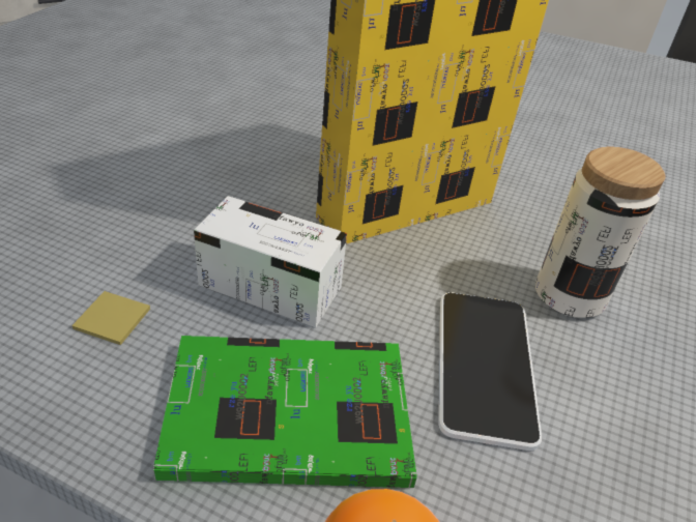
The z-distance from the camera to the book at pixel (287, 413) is 479 millimetres.
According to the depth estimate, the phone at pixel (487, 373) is 537 millimetres from the camera.
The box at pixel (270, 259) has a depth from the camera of 540 millimetres.
